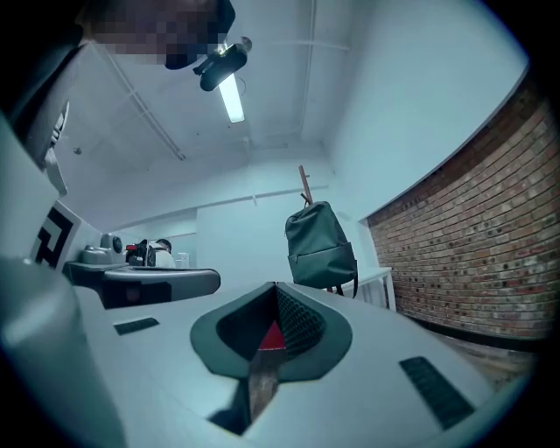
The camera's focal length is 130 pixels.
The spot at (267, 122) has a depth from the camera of 71.3in.
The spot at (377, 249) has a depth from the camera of 61.7in.
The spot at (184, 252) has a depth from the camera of 100.6in.
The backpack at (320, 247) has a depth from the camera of 22.7in.
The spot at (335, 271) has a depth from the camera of 19.6in.
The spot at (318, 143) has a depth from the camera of 84.2in.
